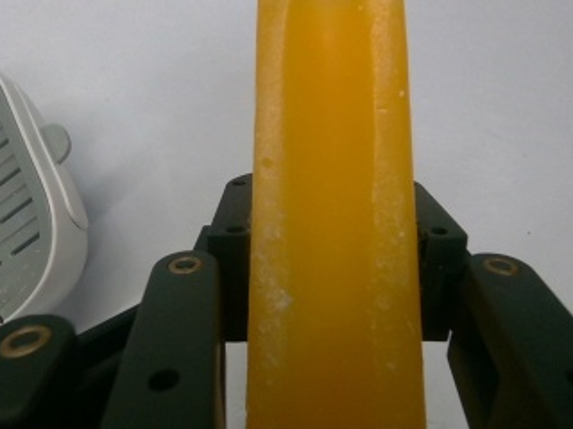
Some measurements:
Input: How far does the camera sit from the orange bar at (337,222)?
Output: Its depth is about 7.3 cm.
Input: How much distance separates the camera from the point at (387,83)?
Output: Estimated at 7.8 cm.
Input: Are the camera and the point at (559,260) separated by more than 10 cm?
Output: yep
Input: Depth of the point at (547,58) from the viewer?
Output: Maybe 22.6 cm.
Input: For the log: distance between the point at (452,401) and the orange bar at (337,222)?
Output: It's about 15.1 cm.
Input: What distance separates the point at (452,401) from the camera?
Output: 17.8 cm, roughly.
